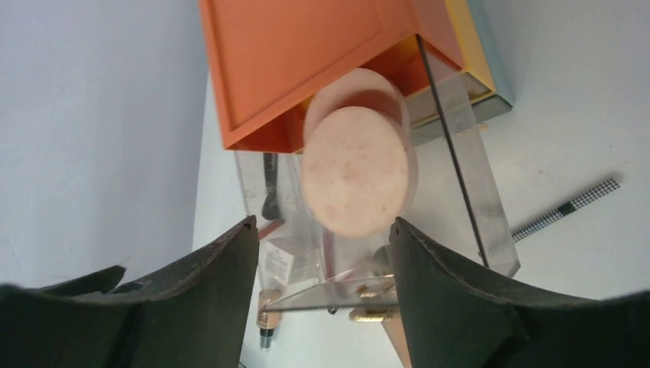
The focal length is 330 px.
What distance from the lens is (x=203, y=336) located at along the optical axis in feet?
0.269

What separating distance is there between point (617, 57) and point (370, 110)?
224 millimetres

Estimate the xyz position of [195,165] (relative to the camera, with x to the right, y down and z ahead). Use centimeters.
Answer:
(-30.5, -4.4, 75.6)

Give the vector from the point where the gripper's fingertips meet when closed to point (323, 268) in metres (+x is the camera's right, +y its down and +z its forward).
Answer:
(-0.005, 0.103, 0.322)

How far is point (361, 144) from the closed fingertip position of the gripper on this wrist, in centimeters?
8.3

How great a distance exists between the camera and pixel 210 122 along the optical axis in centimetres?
66.5

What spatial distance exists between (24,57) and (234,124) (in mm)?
506

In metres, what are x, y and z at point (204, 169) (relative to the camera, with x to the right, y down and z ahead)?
(-0.255, -0.030, 0.681)

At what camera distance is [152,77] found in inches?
25.63

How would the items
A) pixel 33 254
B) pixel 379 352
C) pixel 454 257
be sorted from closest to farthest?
pixel 454 257, pixel 379 352, pixel 33 254

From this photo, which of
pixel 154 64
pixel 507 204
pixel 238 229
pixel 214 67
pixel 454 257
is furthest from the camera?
pixel 154 64

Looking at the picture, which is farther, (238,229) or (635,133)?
(635,133)

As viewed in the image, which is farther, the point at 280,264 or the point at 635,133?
the point at 280,264

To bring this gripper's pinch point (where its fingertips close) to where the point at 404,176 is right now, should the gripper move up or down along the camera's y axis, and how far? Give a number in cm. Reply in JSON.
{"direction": "up", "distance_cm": 2.1}

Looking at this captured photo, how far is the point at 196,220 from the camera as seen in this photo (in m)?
0.706

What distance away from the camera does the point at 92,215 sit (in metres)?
0.620

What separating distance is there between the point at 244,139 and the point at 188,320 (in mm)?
199

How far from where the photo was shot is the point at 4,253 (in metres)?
0.537

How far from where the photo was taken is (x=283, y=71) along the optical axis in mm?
209

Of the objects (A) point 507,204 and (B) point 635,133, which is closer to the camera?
(B) point 635,133

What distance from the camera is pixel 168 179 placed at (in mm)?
717

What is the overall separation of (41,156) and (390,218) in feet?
2.042

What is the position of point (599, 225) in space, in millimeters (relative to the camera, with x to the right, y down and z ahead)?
(229, 34, 275)

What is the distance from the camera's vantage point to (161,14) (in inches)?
25.19

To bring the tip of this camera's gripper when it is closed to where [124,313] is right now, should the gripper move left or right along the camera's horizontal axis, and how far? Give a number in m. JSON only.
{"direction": "left", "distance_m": 0.030}

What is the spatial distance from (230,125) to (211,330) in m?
0.179

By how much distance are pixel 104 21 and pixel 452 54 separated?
64.1cm
